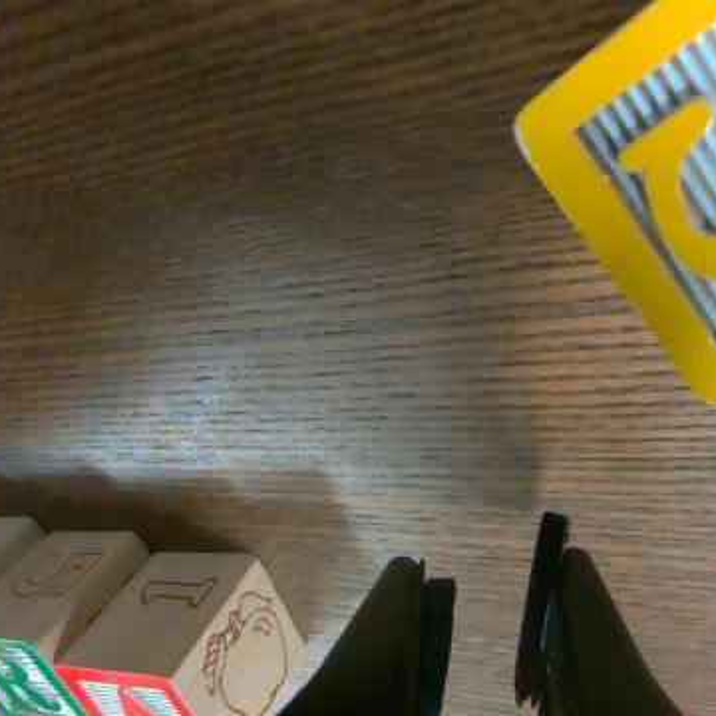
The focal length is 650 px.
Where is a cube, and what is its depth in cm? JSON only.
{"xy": [187, 649], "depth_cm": 11.8}
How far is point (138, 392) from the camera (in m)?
0.123
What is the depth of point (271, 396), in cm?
11.4
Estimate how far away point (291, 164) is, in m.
0.091
